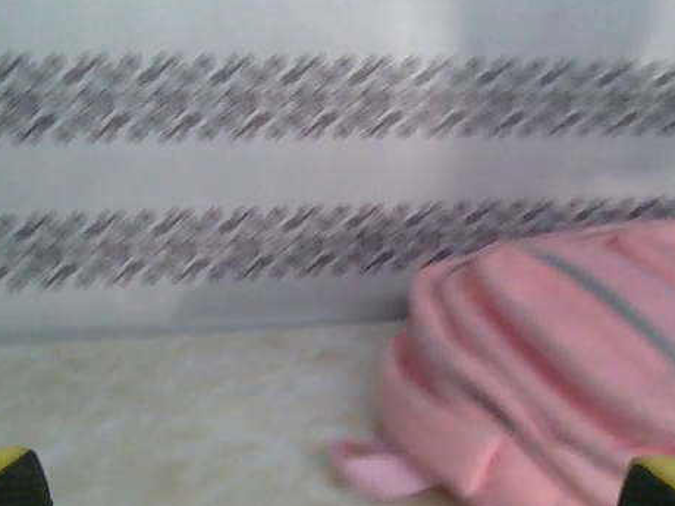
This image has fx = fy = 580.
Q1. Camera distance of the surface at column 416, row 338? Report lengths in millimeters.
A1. The depth is 374 mm.

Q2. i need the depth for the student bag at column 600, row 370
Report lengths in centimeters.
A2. 32.6 cm.

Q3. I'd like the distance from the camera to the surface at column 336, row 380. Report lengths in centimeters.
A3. Around 45.6 cm.

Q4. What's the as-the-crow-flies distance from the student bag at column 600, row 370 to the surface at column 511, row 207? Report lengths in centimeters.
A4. Around 27.7 cm.

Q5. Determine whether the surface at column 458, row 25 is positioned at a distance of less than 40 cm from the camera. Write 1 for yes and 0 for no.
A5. 0

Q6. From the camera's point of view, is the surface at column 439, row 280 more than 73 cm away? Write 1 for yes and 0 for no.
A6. 0

